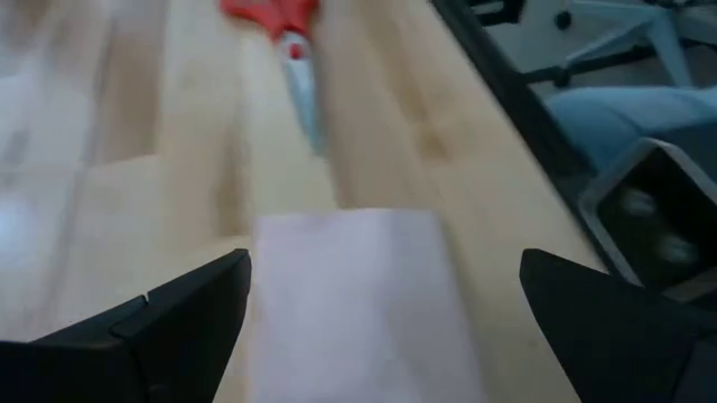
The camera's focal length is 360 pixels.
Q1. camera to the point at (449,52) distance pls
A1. 242 millimeters

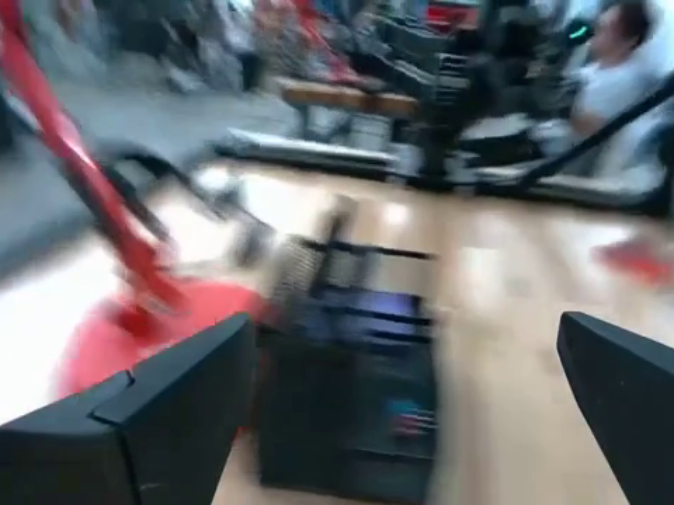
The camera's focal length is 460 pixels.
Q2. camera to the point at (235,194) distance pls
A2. 629 millimeters

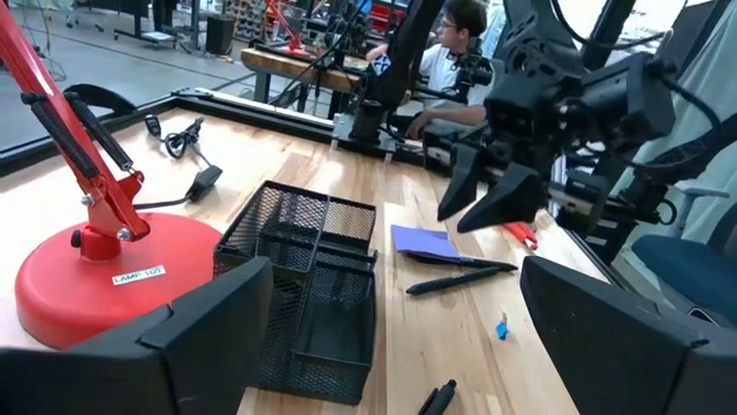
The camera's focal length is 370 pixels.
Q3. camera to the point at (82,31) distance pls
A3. 4016 millimeters

